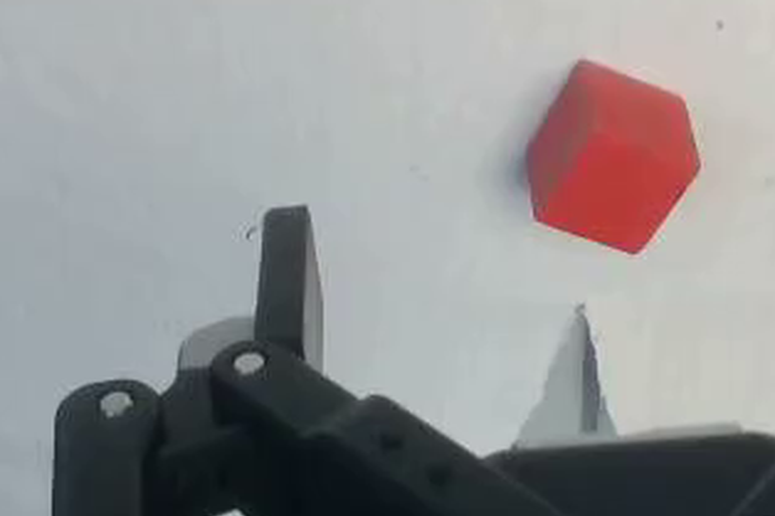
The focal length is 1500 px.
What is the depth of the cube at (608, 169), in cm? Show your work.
Actual size ~ 6.5 cm
Opposite edges: (582, 235), (642, 83)
Apparent size = sqrt((642 - 582)**2 + (235 - 83)**2) = 163 px
Depth = focal length * actual size / apparent size = 1500 * 6.5 / 163 = 59.8 cm
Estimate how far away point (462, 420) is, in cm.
75.4
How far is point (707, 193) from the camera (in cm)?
65.4
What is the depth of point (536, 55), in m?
0.605
